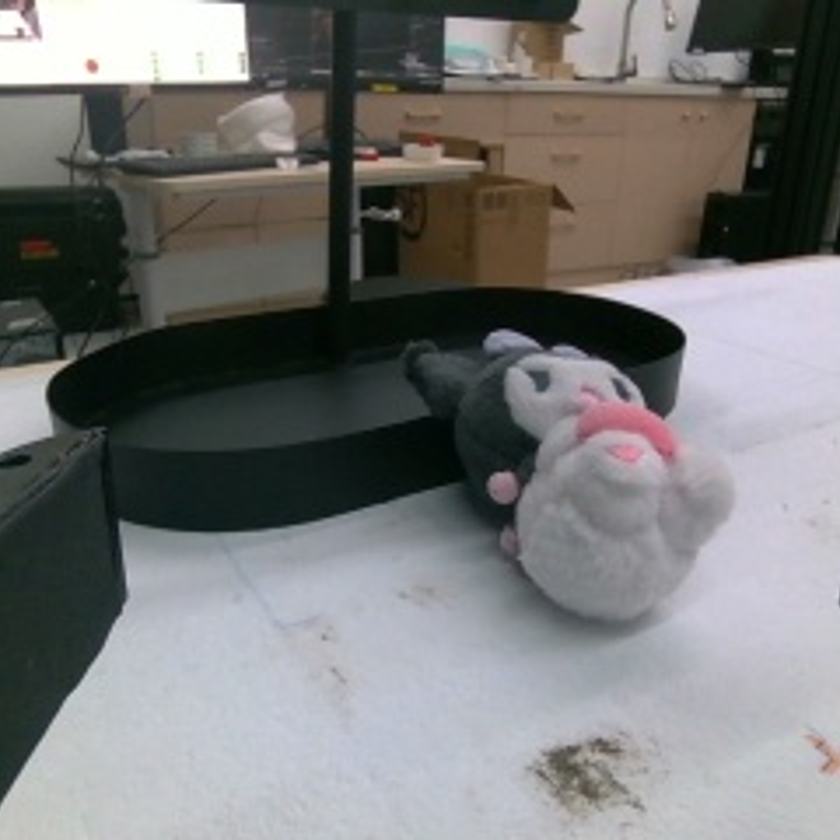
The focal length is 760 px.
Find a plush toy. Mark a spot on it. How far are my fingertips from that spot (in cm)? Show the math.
Where the fingertips would meet: pixel (471, 470), depth ≈ 11.4 cm
Plush toy: pixel (610, 498), depth ≈ 18.6 cm
Ahead = object depth − fingertip depth = 18.6 − 11.4 = 7.2 cm
Right of the fingertips ≈ 4.0 cm
Down from the fingertips ≈ 1.2 cm
Distance = √(ahead² + right² + down²) = √(7.2² + 4.0² + 1.2²) = 8.3 cm
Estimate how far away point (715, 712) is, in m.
0.180
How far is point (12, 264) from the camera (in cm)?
245.9
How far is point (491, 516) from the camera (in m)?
0.266
